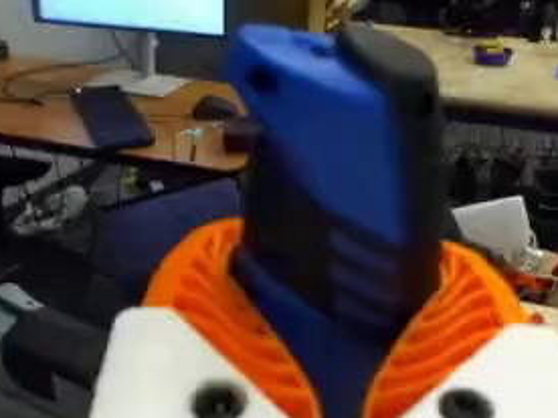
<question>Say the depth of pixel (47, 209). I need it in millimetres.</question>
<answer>3018</answer>
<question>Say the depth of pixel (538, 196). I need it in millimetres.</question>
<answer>2636</answer>
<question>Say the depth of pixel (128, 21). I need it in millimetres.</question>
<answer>2023</answer>
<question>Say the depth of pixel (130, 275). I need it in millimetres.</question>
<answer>1117</answer>
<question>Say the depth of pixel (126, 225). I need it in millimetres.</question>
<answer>1194</answer>
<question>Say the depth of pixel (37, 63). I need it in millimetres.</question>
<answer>2317</answer>
